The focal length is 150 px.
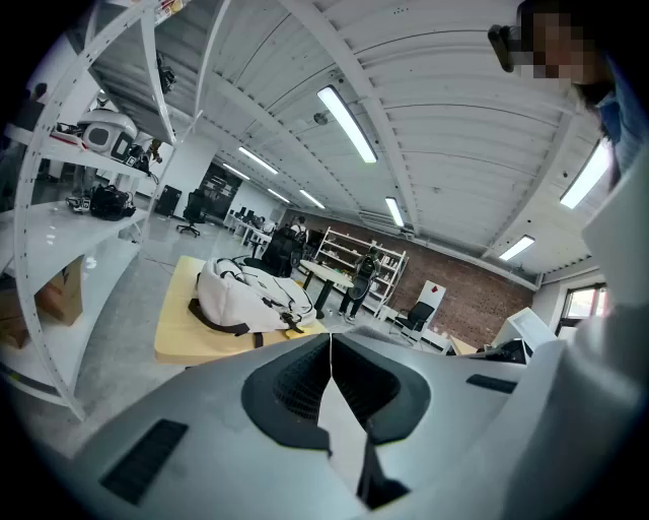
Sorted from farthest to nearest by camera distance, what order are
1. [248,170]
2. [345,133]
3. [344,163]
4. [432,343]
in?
[248,170], [432,343], [344,163], [345,133]

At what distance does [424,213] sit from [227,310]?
4.09m

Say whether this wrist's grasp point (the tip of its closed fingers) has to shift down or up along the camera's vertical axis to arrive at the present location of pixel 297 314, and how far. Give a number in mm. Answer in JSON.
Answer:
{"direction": "down", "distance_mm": 162}

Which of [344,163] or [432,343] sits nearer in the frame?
[344,163]

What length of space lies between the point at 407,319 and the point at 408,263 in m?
1.78

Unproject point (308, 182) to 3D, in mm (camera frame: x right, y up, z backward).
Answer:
(-635, 2489, -4621)

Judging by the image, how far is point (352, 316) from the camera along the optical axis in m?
3.16

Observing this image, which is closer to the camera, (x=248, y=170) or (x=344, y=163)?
(x=344, y=163)

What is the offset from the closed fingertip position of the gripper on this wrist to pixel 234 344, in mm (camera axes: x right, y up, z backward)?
(-260, -177, -235)

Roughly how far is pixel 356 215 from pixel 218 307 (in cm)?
529.4

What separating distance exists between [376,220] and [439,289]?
9.007 feet

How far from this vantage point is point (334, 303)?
3.62 metres

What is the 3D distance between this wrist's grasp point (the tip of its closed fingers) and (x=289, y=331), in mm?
454

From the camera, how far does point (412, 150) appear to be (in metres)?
1.83

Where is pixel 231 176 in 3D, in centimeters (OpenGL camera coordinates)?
(-345.8, 298.0, -456.6)

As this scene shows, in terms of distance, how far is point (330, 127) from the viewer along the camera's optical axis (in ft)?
6.84

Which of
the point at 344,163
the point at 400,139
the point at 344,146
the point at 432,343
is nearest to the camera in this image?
the point at 400,139

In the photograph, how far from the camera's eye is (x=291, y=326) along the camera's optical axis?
1.626 ft

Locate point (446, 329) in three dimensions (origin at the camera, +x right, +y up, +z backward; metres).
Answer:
(3.259, -1.936, -3.408)

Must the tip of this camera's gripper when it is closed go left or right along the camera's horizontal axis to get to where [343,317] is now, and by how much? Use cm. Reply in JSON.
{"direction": "right", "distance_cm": 29.8}

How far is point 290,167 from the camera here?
4.06 metres

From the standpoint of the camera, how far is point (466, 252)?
343.1cm

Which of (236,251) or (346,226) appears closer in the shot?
(236,251)

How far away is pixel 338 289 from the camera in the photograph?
15.514ft

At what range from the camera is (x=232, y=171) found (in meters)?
4.48

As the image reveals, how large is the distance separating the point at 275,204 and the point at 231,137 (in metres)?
2.62

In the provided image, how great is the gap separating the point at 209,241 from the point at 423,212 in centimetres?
544.3
